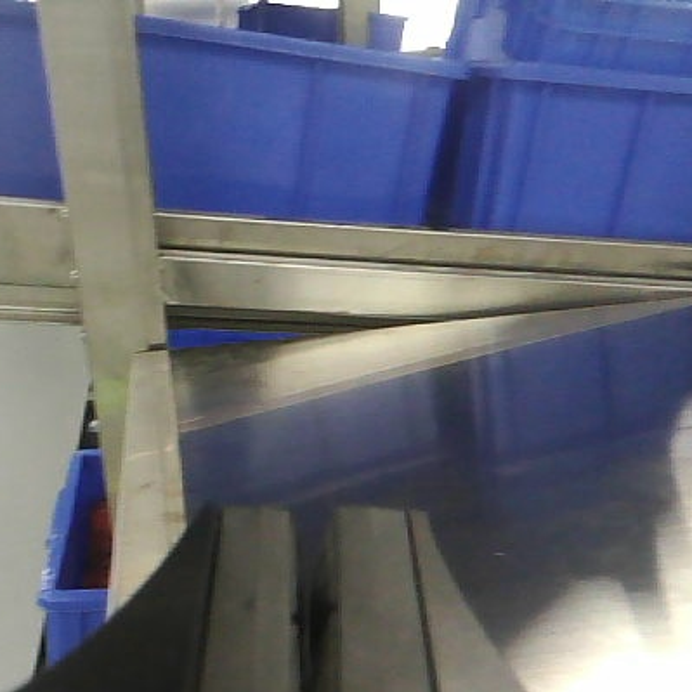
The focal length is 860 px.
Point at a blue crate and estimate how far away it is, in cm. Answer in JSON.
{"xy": [569, 148], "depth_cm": 76.9}
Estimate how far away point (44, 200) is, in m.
0.752
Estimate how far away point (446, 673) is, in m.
0.081
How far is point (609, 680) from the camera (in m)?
0.306
